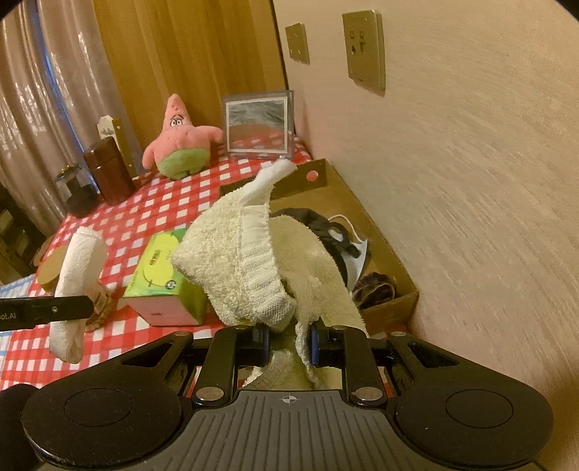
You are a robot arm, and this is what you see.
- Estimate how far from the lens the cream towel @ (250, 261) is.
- 117 mm
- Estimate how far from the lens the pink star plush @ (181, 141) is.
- 637 mm
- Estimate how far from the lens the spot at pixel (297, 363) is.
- 112 mm
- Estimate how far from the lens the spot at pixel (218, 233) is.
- 126 mm
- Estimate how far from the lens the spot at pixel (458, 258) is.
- 185 mm
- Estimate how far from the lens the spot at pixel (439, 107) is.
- 154 mm
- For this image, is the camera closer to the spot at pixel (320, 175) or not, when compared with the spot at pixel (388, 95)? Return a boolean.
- False
